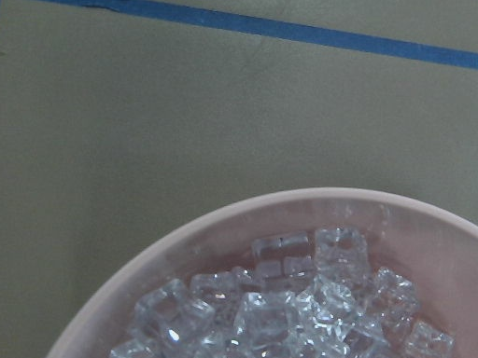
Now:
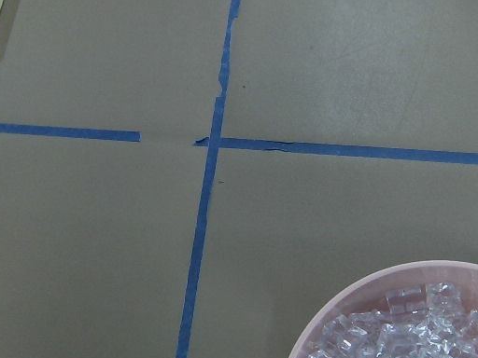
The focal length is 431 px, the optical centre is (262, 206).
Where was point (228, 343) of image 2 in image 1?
[4, 319]
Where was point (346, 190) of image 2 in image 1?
[211, 82]
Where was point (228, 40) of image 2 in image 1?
out of view
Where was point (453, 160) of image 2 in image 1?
[369, 49]
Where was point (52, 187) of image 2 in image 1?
out of view
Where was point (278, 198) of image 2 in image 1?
[100, 86]
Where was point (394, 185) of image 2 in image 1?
[283, 78]
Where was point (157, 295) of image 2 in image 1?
out of view
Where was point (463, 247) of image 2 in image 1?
[373, 176]
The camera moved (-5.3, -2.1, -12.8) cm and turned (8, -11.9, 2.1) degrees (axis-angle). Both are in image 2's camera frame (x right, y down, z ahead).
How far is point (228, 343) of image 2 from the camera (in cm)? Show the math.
Match in image 1: (4, 319)
Lens distortion: small
Without the rotation = (4, 319) rotated by (-8, 11.9, -2.1) degrees = (110, 380)
Shift in x = 110 - 228 = -118 px
Pixels from centre = 110 - 262 = -152 px
Depth = (focal length * move right - pixels from centre * move ahead) / shift = (431 * (-5.3) - (-152) * (-12.8)) / (-118) = (-2284.3 - 1945.6) / (-118) = -4229.9 / (-118) = 35.8 cm
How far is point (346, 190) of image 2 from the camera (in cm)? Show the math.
Match in image 1: (211, 82)
Lens distortion: small
Without the rotation = (211, 82) rotated by (-8, 11.9, -2.1) degrees = (298, 146)
Shift in x = 298 - 346 = -48 px
Pixels from centre = 298 - 262 = 36 px
Depth = (focal length * move right - pixels from centre * move ahead) / shift = (431 * (-5.3) - 36 * (-12.8)) / (-48) = (-2284.3 - (-460.8)) / (-48) = -1823.5 / (-48) = 38.0 cm
